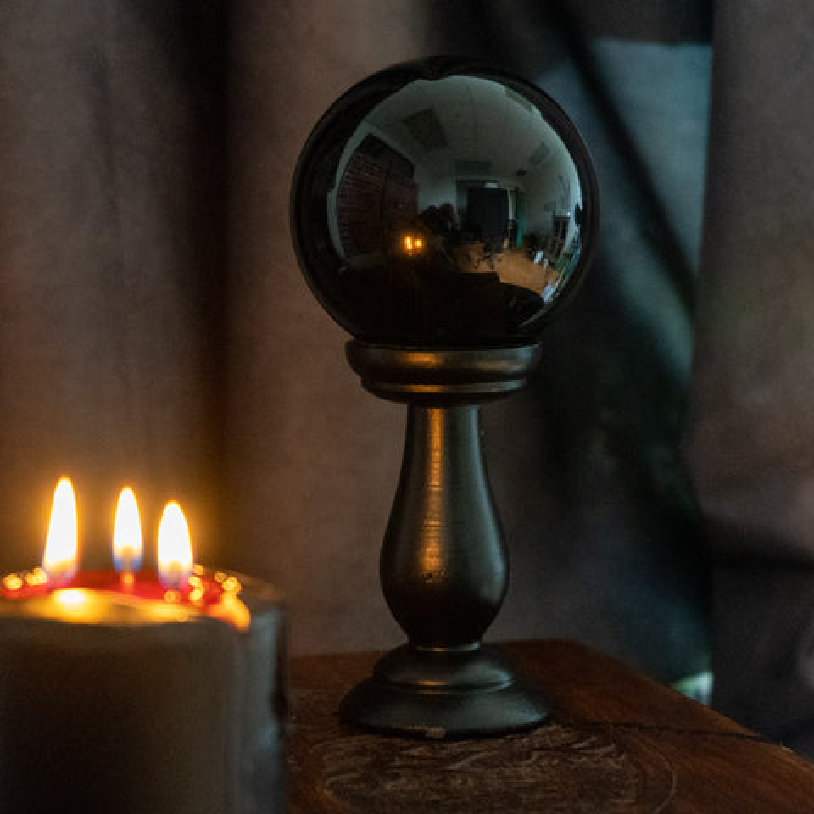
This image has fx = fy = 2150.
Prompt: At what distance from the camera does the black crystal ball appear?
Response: 75.8cm

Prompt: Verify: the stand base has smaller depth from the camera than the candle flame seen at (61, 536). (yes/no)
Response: No

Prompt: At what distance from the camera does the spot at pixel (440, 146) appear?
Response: 76.0cm

